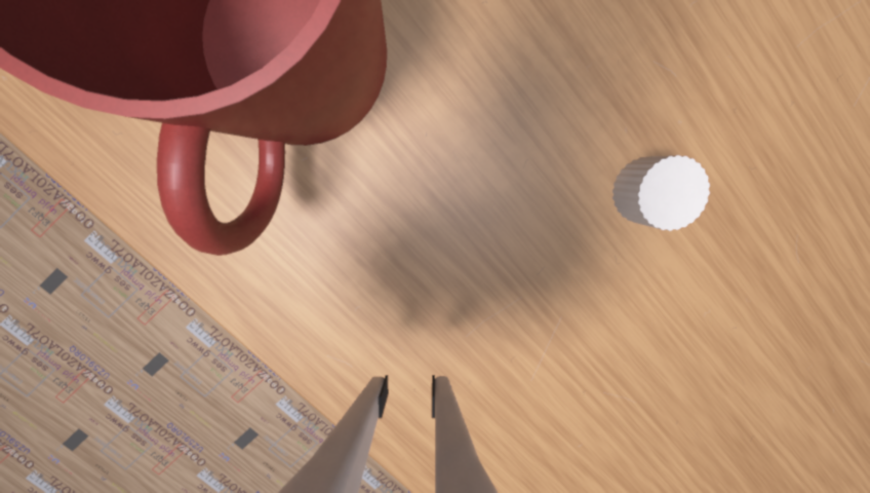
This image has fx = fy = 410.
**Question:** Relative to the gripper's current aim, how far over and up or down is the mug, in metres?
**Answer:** left 0.087 meters and up 0.129 meters

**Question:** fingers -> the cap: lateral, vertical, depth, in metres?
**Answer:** right 0.111 meters, up 0.078 meters and forward 0.025 meters

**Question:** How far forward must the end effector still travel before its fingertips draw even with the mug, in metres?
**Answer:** about 0.015 meters

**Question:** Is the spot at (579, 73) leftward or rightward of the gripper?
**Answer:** right

